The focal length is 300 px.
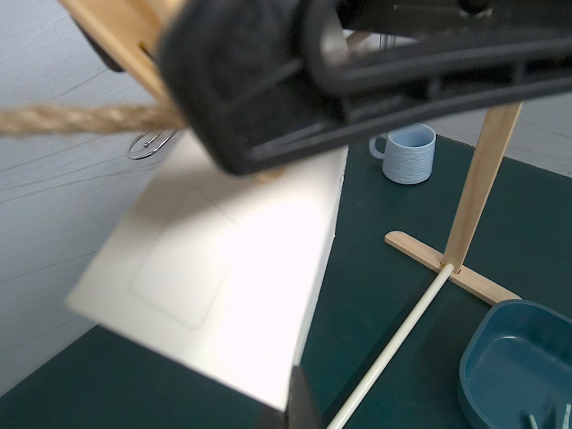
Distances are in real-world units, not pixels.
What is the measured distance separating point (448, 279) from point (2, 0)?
0.628 meters

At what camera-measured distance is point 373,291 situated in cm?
48.7

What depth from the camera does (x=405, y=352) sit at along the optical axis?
41.7 centimetres

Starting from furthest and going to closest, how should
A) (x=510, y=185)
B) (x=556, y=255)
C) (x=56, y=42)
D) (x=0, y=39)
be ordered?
1. (x=510, y=185)
2. (x=556, y=255)
3. (x=56, y=42)
4. (x=0, y=39)

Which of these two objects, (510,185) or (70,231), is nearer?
(70,231)

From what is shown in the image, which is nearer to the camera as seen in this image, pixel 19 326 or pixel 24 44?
pixel 24 44

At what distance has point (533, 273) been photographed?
1.531 ft

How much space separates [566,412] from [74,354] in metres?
0.659

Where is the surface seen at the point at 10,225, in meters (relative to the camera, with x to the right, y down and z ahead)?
(-0.329, 0.012, 0.360)

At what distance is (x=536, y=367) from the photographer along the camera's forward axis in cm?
37.7

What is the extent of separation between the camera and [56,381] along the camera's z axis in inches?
17.69

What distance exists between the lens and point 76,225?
0.418 meters

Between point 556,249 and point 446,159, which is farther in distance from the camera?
point 446,159

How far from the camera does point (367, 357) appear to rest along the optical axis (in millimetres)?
421

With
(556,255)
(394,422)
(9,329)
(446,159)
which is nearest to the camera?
(394,422)

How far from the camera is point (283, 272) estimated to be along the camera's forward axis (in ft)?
0.281

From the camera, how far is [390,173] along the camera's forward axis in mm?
651

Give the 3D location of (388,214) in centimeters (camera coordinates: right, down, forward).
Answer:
(20.0, -0.1, 59.5)

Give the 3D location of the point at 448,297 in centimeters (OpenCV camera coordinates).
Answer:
(24.6, 11.8, 46.1)

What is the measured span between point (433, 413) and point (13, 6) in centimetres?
61.1

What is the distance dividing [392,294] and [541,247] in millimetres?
257

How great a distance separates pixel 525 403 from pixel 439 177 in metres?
0.405

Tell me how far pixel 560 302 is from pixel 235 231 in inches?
21.32
